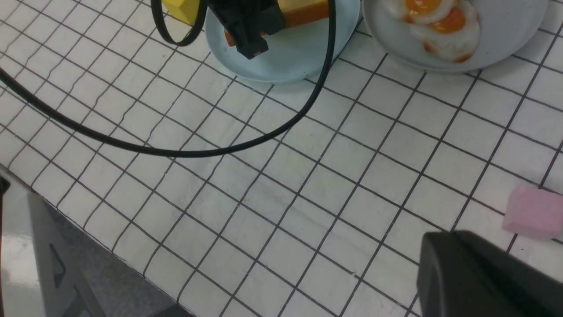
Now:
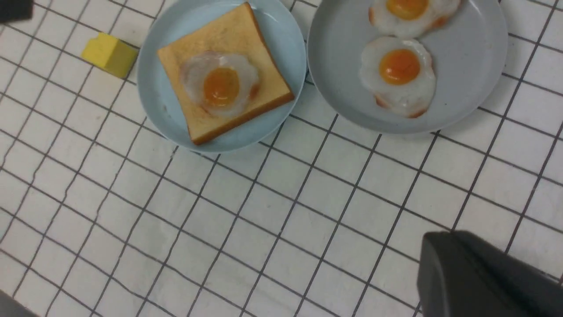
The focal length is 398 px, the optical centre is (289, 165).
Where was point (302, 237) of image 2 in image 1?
[341, 163]
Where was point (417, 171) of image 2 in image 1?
[456, 108]
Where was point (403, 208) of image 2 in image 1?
[441, 141]
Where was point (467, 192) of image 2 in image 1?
[504, 128]
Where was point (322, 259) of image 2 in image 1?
[358, 184]
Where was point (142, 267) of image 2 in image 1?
[185, 183]
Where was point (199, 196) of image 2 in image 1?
[247, 124]
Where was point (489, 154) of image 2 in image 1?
[526, 96]
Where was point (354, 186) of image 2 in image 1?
[395, 120]
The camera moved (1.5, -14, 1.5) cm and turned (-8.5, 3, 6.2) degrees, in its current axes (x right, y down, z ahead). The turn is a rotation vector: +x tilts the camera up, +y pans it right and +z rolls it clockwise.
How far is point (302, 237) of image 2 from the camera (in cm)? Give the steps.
In image 1: (341, 163)
Lens distortion: small
With the camera's turn undone = (341, 163) rotated by (8.5, -3, -6.2) degrees = (317, 99)
Disparity in y = 99 - 237 = -138 px
Pixels from centre = 99 - 165 = -66 px
Depth = (focal length * move down - pixels from centre * move ahead) / disparity = (398 * (-14) - (-66) * 1.5) / (-138) = (-5572 - (-99)) / (-138) = -5473 / (-138) = 39.7 cm
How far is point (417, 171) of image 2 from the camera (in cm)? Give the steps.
In image 1: (456, 108)
Lens distortion: small
With the camera's turn undone = (456, 108) rotated by (8.5, -3, -6.2) degrees = (427, 31)
Disparity in y = 31 - 171 = -140 px
Pixels from centre = 31 - 165 = -134 px
Depth = (focal length * move down - pixels from centre * move ahead) / disparity = (398 * (-14) - (-134) * 1.5) / (-140) = (-5572 - (-201)) / (-140) = -5371 / (-140) = 38.4 cm
